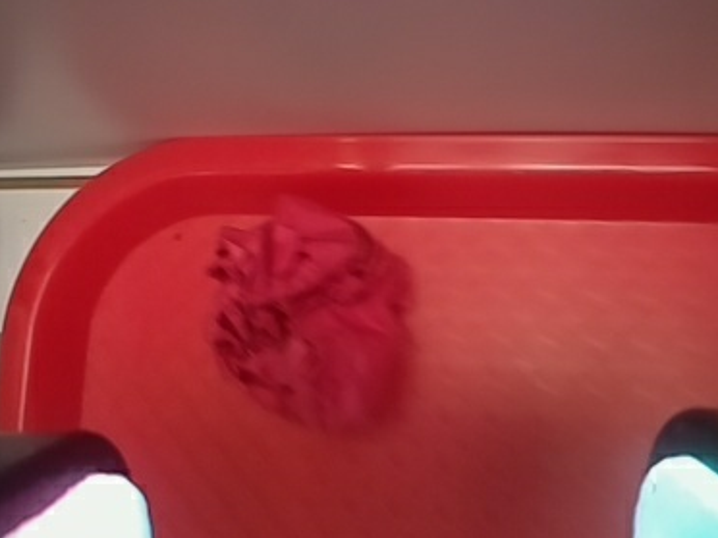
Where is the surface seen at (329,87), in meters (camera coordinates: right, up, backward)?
(-0.008, 0.047, -0.162)

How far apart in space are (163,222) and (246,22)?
71 mm

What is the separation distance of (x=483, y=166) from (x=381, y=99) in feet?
0.106

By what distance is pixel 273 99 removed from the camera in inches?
6.67

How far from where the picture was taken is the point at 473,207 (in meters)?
0.174

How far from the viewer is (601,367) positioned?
0.167 metres

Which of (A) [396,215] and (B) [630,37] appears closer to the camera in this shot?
(B) [630,37]

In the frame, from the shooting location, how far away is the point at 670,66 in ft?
0.471

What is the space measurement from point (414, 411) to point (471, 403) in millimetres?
15

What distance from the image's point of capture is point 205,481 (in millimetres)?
175

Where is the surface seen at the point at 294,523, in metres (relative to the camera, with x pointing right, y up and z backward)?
(-0.017, -0.068, -0.170)

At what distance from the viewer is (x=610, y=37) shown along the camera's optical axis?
137mm

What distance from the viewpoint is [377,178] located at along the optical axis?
17.4 centimetres

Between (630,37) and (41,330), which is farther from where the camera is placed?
(41,330)

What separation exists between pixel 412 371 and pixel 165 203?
0.087m

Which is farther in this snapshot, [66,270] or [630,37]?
[66,270]

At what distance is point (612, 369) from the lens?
0.166m

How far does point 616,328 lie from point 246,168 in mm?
110

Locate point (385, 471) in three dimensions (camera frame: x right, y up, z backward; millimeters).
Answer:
(7, -54, -169)

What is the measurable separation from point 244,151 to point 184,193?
0.072 ft

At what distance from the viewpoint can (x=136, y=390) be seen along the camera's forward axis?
181mm
